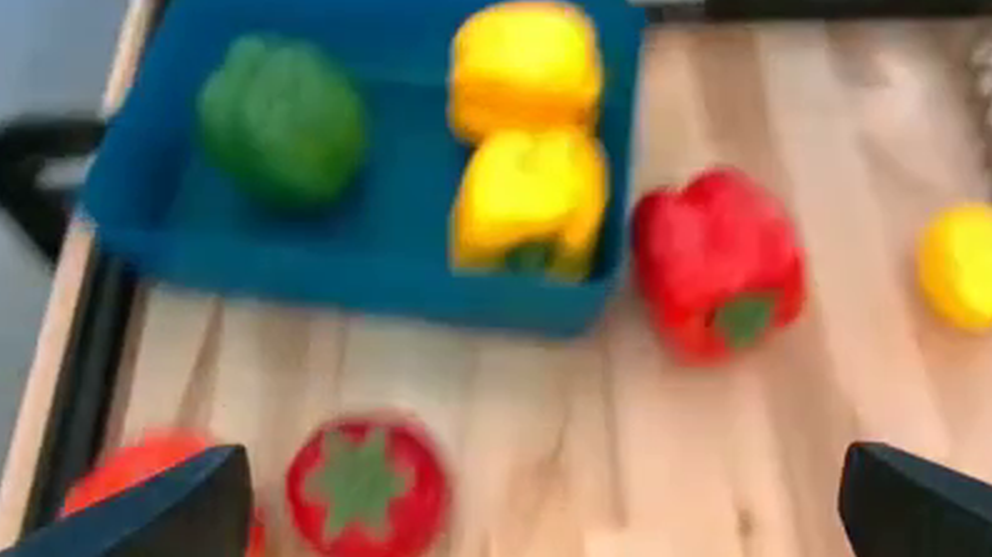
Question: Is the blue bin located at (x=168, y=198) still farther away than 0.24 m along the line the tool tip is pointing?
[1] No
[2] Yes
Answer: 2

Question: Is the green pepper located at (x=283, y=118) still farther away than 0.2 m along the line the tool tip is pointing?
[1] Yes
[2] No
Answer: 1

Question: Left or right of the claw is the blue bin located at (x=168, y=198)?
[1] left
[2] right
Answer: 1

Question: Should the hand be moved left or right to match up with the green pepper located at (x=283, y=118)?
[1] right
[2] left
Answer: 2

